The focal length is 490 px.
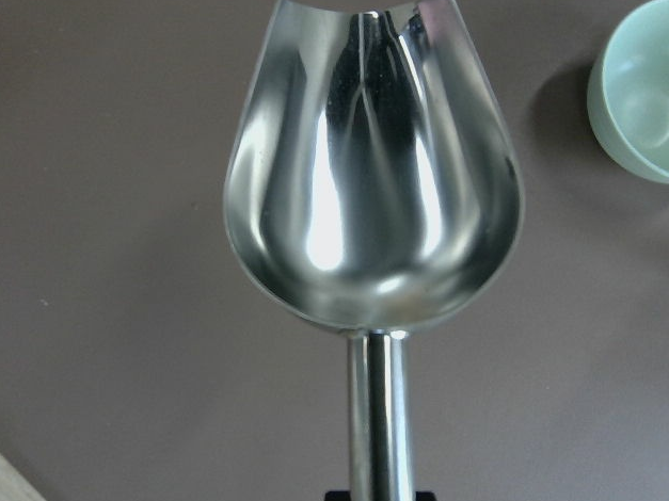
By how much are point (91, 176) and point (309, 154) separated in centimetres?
26.9

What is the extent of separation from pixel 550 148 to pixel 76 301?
1.207ft

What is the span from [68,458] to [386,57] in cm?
34.0

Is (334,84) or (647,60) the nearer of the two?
(334,84)

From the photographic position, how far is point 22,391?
1.117ft

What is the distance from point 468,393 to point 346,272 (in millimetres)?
250

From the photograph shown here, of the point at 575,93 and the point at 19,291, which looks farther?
the point at 575,93

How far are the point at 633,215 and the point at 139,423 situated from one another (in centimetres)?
39.5

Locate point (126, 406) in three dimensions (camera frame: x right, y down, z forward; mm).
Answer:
(-145, 109, 343)

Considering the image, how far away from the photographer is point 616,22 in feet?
1.290

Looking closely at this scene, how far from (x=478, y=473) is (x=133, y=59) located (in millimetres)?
395

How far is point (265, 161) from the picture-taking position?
153mm

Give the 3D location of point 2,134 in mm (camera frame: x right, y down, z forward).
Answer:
(-241, -84, 358)

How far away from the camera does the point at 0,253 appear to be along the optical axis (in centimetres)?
35.0

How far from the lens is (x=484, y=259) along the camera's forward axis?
15.2 cm

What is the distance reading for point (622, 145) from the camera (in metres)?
0.343

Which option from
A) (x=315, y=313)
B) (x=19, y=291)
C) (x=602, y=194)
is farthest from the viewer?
(x=602, y=194)

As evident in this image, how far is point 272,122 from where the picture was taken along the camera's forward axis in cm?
15.5

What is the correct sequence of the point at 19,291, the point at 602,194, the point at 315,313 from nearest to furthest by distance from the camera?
1. the point at 315,313
2. the point at 19,291
3. the point at 602,194

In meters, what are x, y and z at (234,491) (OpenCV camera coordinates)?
(-0.069, 0.167, 0.342)

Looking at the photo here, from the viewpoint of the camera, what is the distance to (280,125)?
15.4cm

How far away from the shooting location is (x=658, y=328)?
370 mm

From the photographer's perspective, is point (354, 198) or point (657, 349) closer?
point (354, 198)
